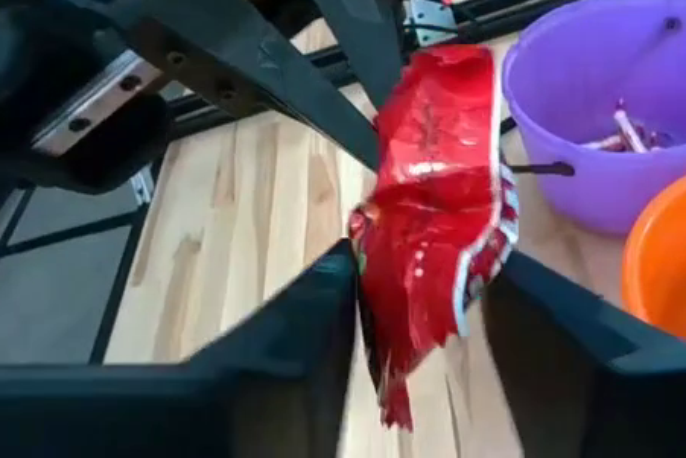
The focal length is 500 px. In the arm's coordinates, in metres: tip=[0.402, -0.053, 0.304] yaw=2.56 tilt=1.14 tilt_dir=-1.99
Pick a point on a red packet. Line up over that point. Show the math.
Red packet: pixel (434, 224)
Going straight down, the gripper lands at: (430, 264)
Offset right in the image ≈ 0.006 m
Offset up in the image ≈ -0.007 m, after correcting for the viewing angle (in raw pixels, the point is above the landing spot)
Image right, in the arm's axes = (cos(yaw), sin(yaw)) = (cos(2.56), sin(2.56)) = (-0.836, 0.549)
Image up, in the arm's axes = (-sin(yaw), cos(yaw)) = (-0.549, -0.836)
Move = offset right × image right + offset up × image up = 0.006 × (-0.836, 0.549) + (-0.007) × (-0.549, -0.836) = (-0.001, 0.009) m
New position = tip + move = (0.402, -0.053) + (-0.001, 0.009) = (0.401, -0.044) m
Distance to move = √((-0.001)² + 0.009²) = 0.009 m
Already lined up (within 0.02 m)? 0.009 < 0.02, so yes
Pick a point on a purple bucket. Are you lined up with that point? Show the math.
Purple bucket: pixel (656, 49)
Going straight down, the gripper lands at: (430, 264)
Offset right in the image ≈ 0.163 m
Offset up in the image ≈ 0.306 m
Image right, in the arm's axes = (cos(yaw), sin(yaw)) = (cos(2.56), sin(2.56)) = (-0.836, 0.549)
Image up, in the arm's axes = (-sin(yaw), cos(yaw)) = (-0.549, -0.836)
Move = offset right × image right + offset up × image up = 0.163 × (-0.836, 0.549) + 0.306 × (-0.549, -0.836) = (-0.304, -0.166) m
New position = tip + move = (0.402, -0.053) + (-0.304, -0.166) = (0.098, -0.219) m
Distance to move = √((-0.304)² + (-0.166)²) = 0.346 m
Lined up (within 0.02 m)? 0.346 ≥ 0.02, so no
